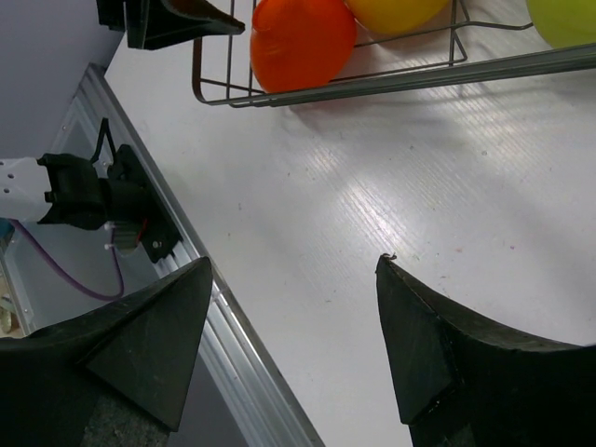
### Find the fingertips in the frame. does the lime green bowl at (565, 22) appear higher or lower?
The lime green bowl at (565, 22) is higher in the frame.

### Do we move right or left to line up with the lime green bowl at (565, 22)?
Relative to the end effector, the lime green bowl at (565, 22) falls on the right.

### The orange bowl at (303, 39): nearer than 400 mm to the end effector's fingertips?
yes

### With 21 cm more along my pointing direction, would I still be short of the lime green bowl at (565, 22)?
no

